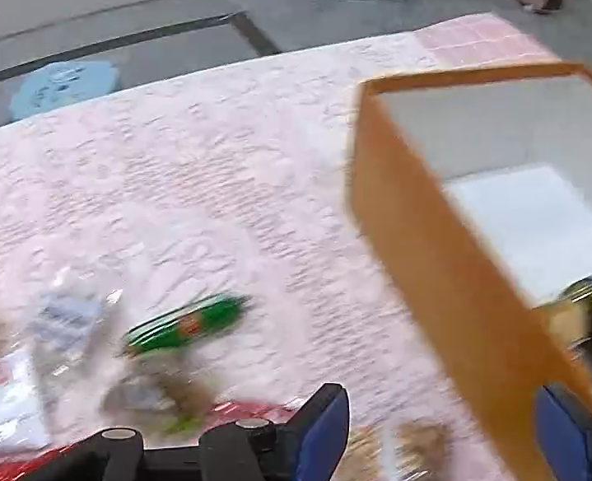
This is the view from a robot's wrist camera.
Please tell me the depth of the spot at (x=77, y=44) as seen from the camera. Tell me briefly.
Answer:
I'd estimate 1517 mm.
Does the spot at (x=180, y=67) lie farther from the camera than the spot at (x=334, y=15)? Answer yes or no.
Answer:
no
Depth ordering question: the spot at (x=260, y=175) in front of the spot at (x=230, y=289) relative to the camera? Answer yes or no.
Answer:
no
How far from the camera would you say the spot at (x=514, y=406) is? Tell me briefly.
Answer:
Estimated at 313 mm.
